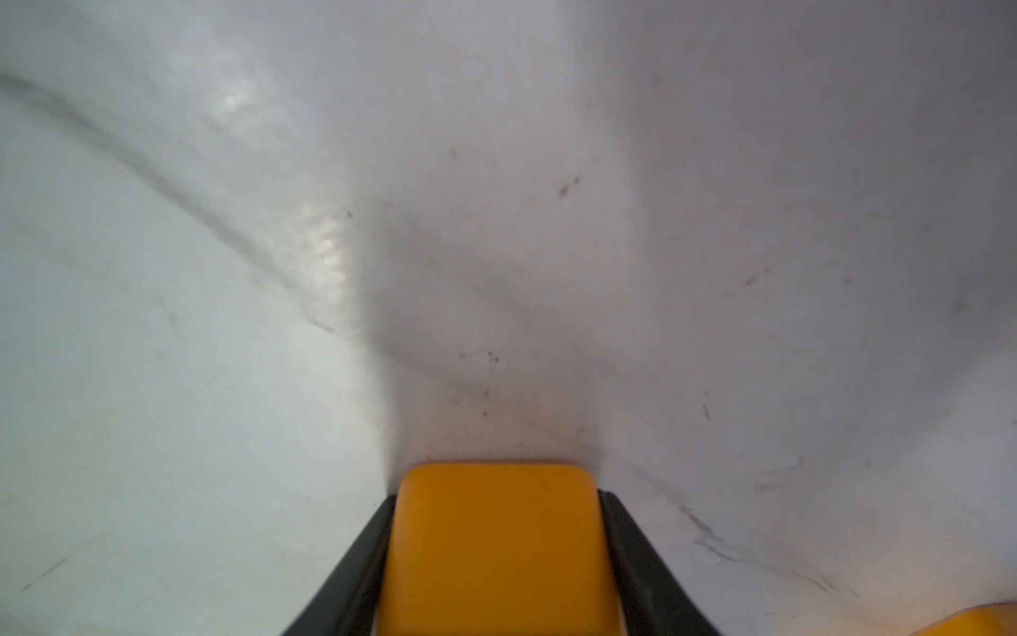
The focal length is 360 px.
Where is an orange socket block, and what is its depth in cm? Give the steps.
Position in the image: (499, 562)
Opposite edges: (389, 549), (607, 549)
Apparent size = 607 - 389 = 218 px
Real size ≈ 4.6 cm
Depth = focal length · real size / apparent size = 360 · 4.6 / 218 = 7.6 cm
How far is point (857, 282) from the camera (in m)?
0.066
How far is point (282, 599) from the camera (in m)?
0.120
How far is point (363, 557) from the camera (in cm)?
7.2
